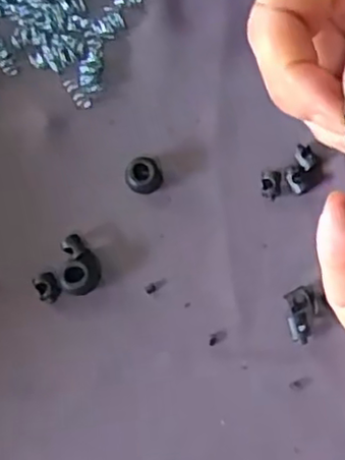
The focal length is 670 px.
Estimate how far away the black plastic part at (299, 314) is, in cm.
28.4
